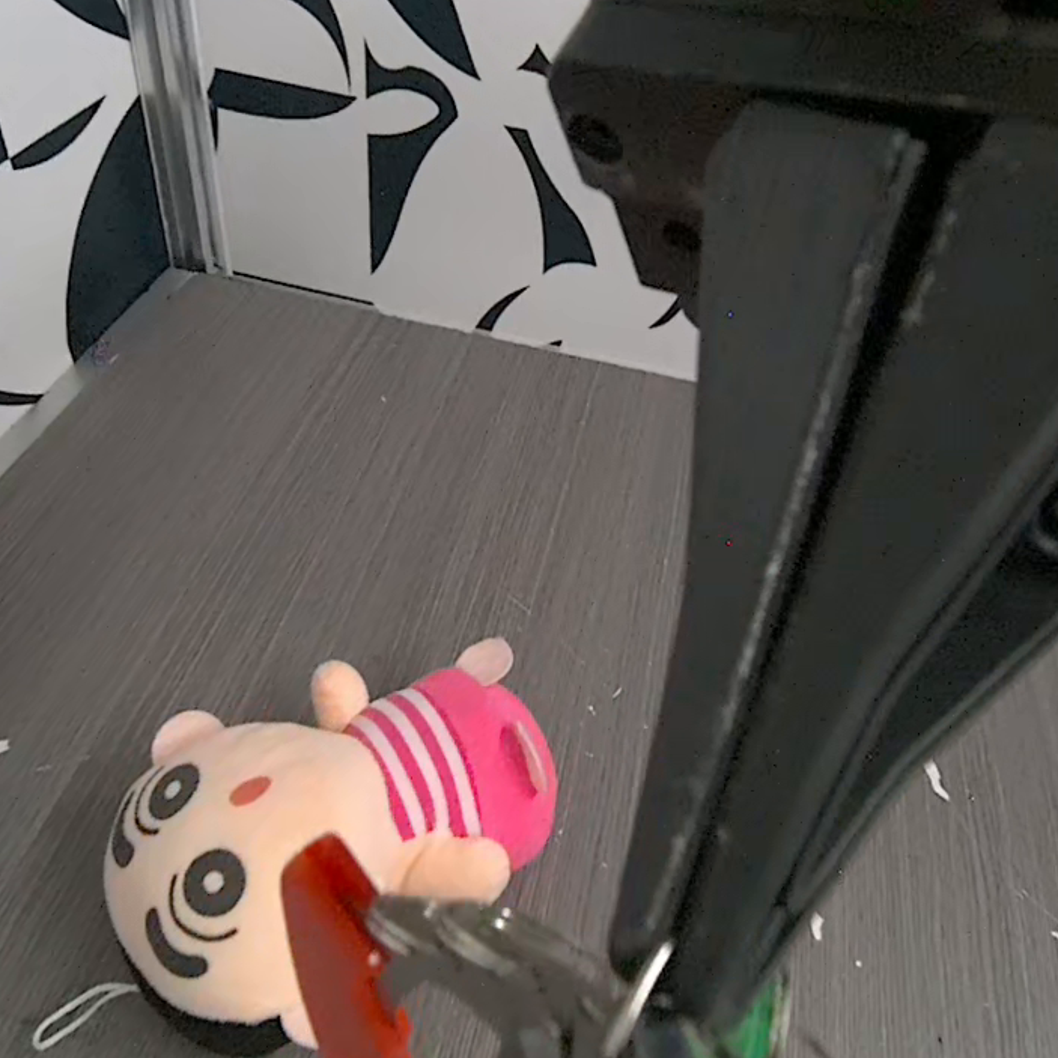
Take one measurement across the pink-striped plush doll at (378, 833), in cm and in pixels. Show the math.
Actual span ≈ 17.5 cm
Opposite edges: (114, 924), (553, 773)
Span in pixels = √((553 − 114)² + (924 − 773)²) = 464 px
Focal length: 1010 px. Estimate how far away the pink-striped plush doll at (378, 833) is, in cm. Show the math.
Depth = focal length × actual span / span in pixels = 1010 × 17.5 / 464 = 38.1 cm
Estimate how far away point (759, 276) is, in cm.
9.5
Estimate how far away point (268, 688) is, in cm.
51.9
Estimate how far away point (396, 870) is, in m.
0.40
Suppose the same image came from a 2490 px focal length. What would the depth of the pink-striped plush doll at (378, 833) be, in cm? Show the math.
Depth = focal length × actual span / span in pixels = 2490 × 17.5 / 464 = 93.9 cm
